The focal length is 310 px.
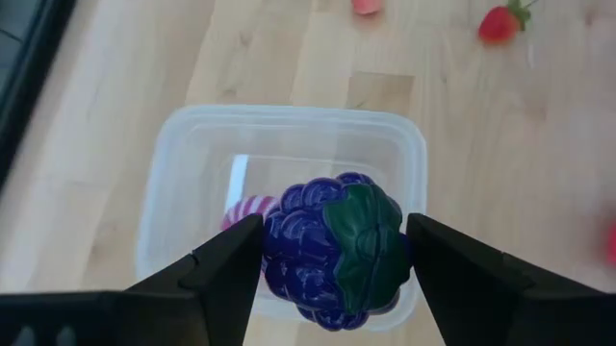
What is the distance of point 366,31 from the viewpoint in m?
0.256

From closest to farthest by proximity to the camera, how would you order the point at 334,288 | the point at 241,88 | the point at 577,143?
the point at 334,288 < the point at 577,143 < the point at 241,88

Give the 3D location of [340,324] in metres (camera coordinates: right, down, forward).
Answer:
(0.009, 0.044, 0.092)

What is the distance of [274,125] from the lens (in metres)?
0.209

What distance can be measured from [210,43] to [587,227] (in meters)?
0.321

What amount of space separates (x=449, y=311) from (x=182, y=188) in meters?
0.219

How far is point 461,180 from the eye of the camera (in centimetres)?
21.9

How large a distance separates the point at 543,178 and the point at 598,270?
0.210 ft

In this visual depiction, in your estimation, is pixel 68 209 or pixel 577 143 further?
pixel 68 209

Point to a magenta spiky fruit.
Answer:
(248, 210)

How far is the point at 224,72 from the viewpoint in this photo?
0.271 metres

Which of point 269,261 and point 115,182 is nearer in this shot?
point 269,261

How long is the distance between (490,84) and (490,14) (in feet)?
0.172

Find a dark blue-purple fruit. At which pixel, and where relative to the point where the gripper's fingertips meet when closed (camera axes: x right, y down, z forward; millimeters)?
(332, 251), offset (-4, 3, -20)

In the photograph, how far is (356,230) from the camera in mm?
91

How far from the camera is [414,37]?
0.812 feet

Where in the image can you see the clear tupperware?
(289, 120)

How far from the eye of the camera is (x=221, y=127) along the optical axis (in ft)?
0.706

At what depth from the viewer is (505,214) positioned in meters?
0.209

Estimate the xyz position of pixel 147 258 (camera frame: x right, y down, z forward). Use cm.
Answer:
(-11.1, 5.6, 21.2)
